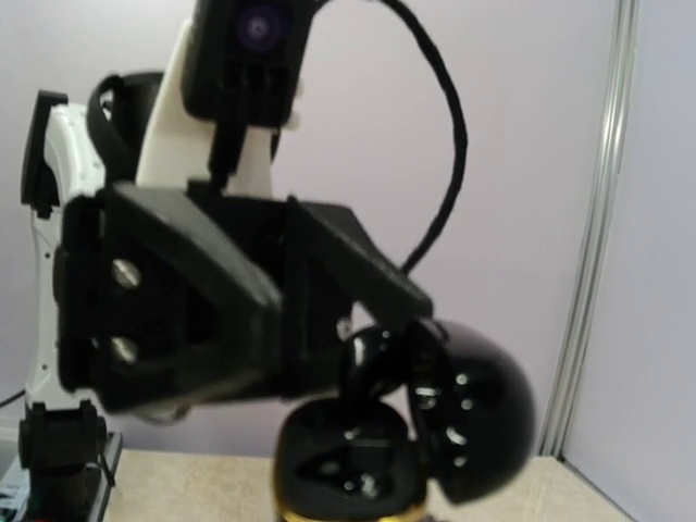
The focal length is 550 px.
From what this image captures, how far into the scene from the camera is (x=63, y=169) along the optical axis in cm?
39.1

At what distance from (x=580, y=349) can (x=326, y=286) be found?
0.875 m

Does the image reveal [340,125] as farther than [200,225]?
Yes

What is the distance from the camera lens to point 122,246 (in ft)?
0.455

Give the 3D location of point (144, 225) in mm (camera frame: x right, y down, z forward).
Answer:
(-48, -9, 129)

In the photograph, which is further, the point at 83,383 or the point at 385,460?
the point at 83,383

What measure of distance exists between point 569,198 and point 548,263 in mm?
116

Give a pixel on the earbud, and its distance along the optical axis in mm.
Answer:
(374,364), 108 mm

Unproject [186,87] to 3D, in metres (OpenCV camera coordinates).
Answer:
(-0.051, -0.056, 0.172)

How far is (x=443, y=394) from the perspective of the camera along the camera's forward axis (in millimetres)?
93

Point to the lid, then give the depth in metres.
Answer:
[479, 419], 0.087 metres

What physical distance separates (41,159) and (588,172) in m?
0.824

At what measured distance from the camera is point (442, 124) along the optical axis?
817 mm

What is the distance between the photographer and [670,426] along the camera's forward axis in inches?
28.04

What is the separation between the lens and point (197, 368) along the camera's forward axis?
113 millimetres

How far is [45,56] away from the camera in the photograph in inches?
26.33

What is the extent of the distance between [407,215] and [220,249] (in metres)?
0.729

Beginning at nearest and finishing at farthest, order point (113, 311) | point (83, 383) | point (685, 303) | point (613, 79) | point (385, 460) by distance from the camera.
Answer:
point (385, 460) → point (113, 311) → point (83, 383) → point (685, 303) → point (613, 79)

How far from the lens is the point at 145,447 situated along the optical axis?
30.81 inches
